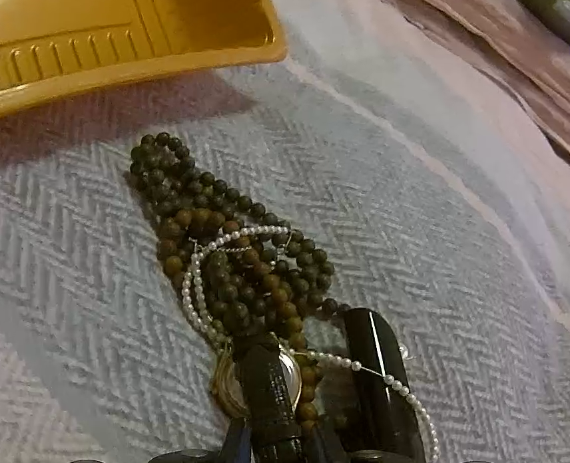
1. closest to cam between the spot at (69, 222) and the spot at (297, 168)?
the spot at (69, 222)
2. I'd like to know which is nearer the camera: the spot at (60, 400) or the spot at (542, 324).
the spot at (60, 400)
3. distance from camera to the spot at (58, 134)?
roughly 23.3 centimeters
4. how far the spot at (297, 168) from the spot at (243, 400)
roughly 17.7 centimeters
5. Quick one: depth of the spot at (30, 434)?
roughly 11.8 centimeters
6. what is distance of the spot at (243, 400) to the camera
roughly 14.6 centimeters
